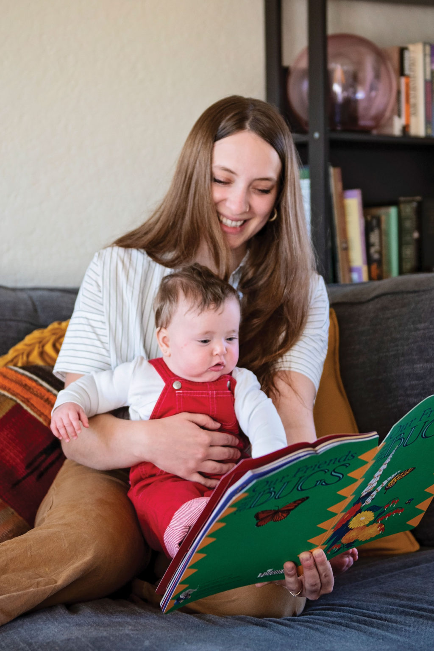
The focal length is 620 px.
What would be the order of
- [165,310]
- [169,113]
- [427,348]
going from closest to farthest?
[165,310], [427,348], [169,113]

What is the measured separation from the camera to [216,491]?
73cm

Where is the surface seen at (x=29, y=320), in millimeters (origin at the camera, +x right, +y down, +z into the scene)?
(-495, -14, 1634)

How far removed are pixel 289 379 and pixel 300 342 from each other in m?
0.10

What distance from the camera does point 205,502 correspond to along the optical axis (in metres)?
1.00

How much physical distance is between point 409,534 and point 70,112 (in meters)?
1.56

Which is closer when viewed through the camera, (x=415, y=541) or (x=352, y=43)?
(x=415, y=541)

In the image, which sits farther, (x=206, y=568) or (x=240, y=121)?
(x=240, y=121)

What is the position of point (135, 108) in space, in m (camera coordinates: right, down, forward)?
(-0.27, -0.72, 2.04)

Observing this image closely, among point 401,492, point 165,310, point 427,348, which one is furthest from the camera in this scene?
point 427,348

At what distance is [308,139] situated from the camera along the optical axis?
2074 millimetres

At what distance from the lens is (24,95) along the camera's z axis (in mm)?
1914

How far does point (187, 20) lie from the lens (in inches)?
82.3

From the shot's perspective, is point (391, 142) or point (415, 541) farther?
point (391, 142)

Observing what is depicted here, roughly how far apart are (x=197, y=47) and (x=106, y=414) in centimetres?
142

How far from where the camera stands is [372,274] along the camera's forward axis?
2236mm

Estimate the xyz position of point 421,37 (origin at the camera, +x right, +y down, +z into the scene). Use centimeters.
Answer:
(80, -113, 242)

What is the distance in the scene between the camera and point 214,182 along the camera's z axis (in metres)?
1.36

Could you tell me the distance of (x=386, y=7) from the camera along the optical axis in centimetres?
237

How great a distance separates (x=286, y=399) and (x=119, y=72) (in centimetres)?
130

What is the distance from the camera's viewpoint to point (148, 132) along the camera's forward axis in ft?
6.79

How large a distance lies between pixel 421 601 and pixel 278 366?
1.74 ft

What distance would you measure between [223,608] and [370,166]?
1924 millimetres
